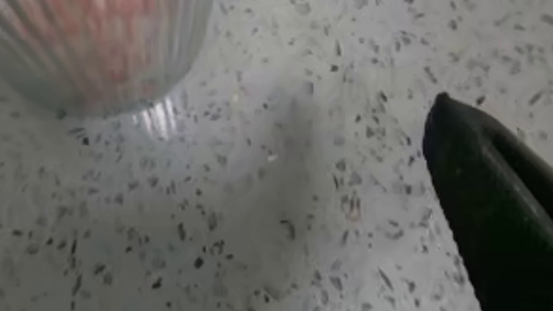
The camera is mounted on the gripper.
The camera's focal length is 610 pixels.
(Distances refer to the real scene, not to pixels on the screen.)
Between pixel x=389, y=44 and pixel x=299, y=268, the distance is 3.0 inches.
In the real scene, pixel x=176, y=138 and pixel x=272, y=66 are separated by 1.5 inches, point to point.
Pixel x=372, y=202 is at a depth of 7.6 inches.
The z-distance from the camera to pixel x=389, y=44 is 8.0 inches.
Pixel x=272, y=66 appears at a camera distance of 7.8 inches.
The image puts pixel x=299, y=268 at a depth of 7.3 inches.
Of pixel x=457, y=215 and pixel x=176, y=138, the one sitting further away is pixel x=176, y=138.
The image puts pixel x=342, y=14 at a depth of 8.0 inches.
